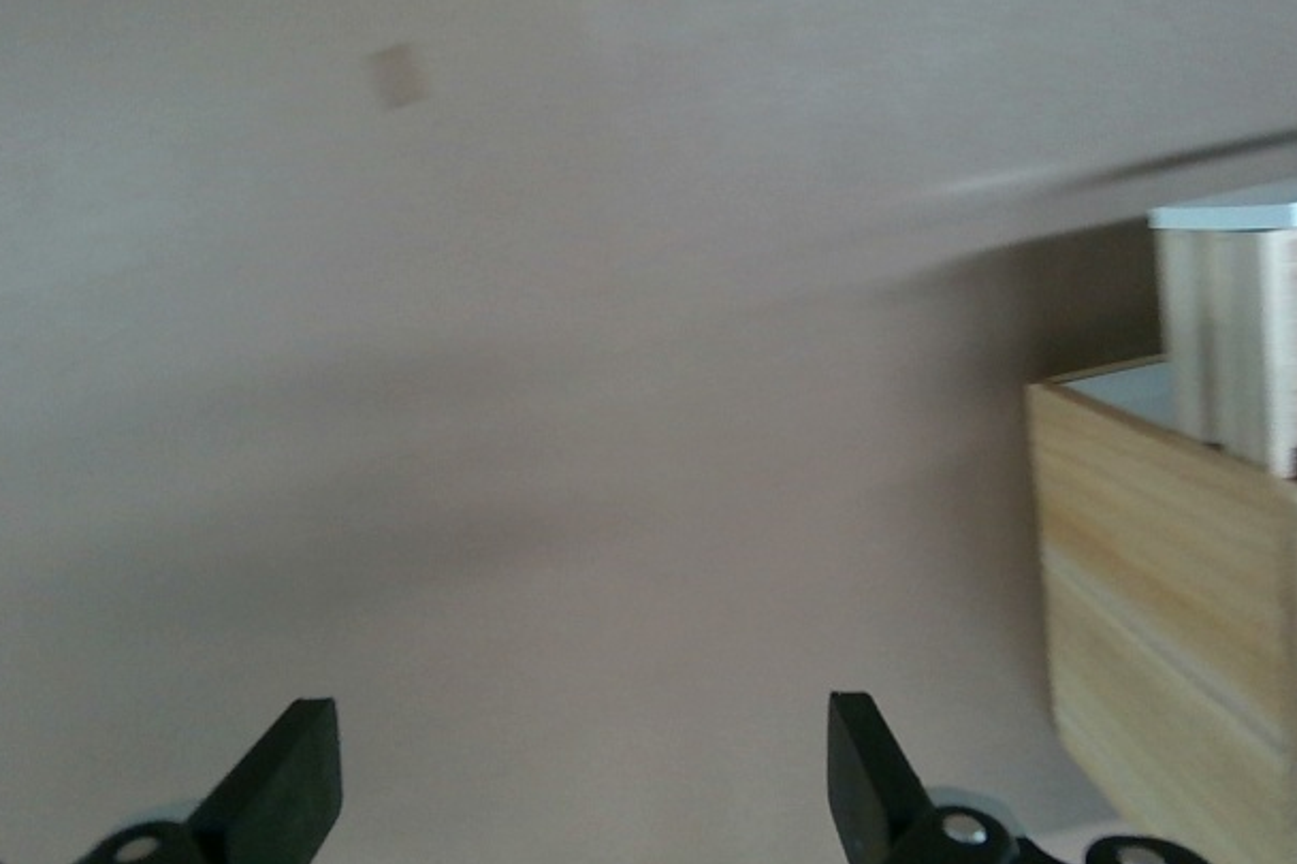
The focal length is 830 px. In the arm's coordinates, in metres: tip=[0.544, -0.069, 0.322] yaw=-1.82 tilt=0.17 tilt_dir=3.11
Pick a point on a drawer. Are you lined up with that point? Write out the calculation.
Drawer: pixel (1231, 333)
Going straight down, the gripper lands at: (600, 365)
Gap right in the image: about 0.269 m
Gap up in the image: about 0.034 m
Image right, in the arm's axes = (cos(yaw), sin(yaw)) = (cos(-1.82), sin(-1.82)) = (-0.247, -0.969)
Image up, in the arm's axes = (-sin(yaw), cos(yaw)) = (0.969, -0.247)
Move = gap right * image right + gap up * image up = 0.269 * (-0.247, -0.969) + 0.034 * (0.969, -0.247) = (-0.033, -0.269) m
New position = tip + move = (0.544, -0.069) + (-0.033, -0.269) = (0.511, -0.338) m
Length of the move = sqrt((-0.033)^2 + (-0.269)^2) = 0.271 m
Lined up (within 0.02 m)? 0.271 >= 0.02, so no
